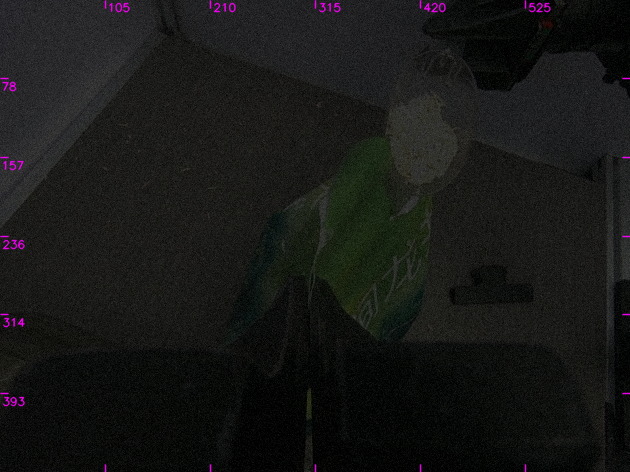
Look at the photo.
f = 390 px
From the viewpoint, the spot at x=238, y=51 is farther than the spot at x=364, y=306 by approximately 0.389 metres.
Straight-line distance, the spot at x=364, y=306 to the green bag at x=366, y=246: 0.048 metres.
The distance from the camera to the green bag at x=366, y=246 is 0.211 metres.
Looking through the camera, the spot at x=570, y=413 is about 0.031 metres away.
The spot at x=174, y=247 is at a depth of 0.450 metres.
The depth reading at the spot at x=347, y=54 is 0.574 metres.
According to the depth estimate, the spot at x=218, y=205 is 0.480 metres from the camera.
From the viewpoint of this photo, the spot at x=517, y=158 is 0.566 metres away.
